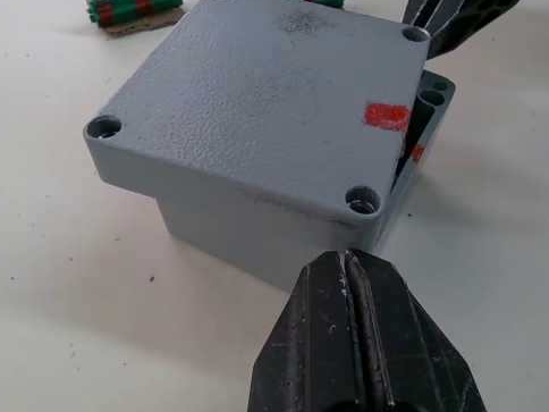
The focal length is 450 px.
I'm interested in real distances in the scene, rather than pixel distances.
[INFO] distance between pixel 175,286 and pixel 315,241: 6.3 centimetres
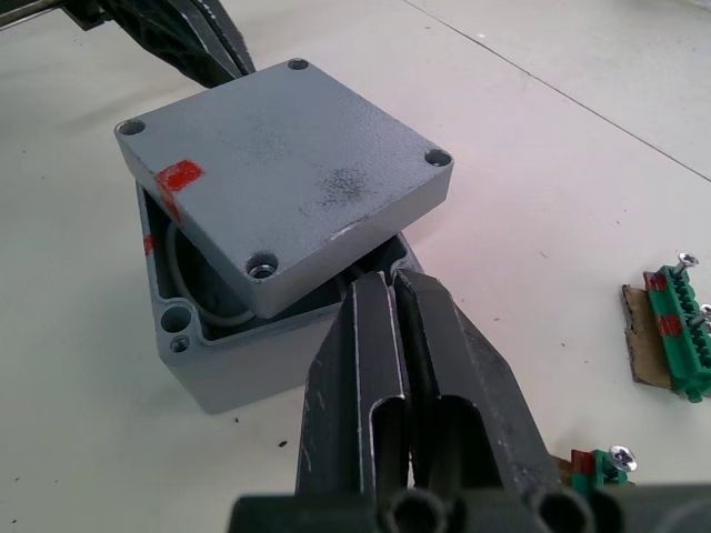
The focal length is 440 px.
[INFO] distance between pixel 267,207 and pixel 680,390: 14.4 centimetres
